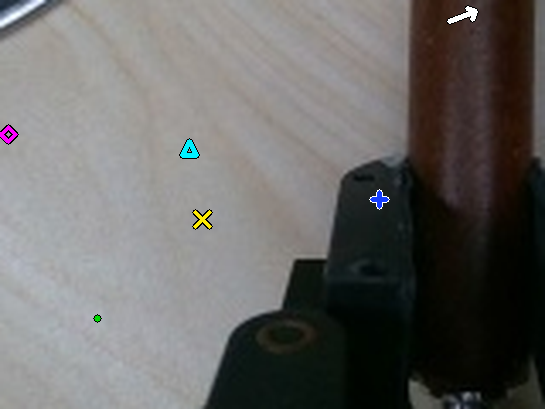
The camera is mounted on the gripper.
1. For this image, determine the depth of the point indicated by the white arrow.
8.4 cm
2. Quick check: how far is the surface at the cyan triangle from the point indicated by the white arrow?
5.6 cm
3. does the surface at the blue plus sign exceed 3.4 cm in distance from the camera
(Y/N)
Y
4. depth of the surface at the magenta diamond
13.1 cm
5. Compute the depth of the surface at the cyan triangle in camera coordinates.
12.3 cm
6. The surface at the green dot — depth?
12.5 cm
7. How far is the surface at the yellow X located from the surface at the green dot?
2.3 cm
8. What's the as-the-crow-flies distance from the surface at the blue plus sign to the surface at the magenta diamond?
7.3 cm
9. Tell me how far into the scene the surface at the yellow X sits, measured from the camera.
12.2 cm
